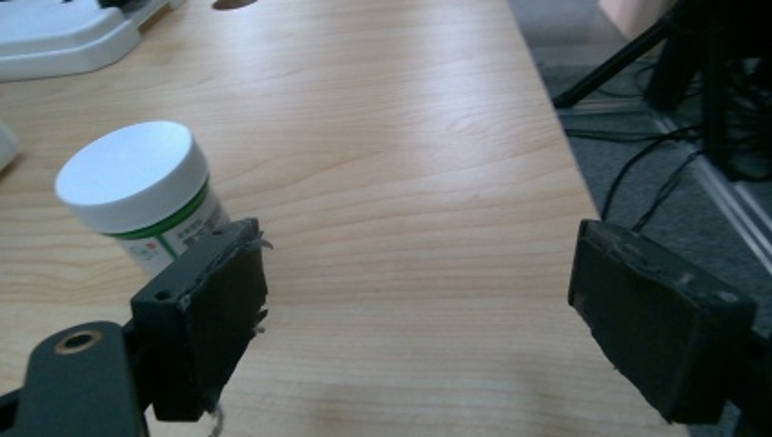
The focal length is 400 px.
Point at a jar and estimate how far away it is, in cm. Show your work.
Location: (144, 195)
Endpoints: (94, 230), (201, 149)
Apparent span = √((201 - 94)² + (230 - 149)²) = 134 px
Actual span ≈ 3.8 cm
Depth = focal length · actual span / apparent span = 400 · 3.8 / 134 = 11.3 cm
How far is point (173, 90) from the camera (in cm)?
27.4
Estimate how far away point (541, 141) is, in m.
0.190
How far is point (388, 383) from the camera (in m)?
0.120
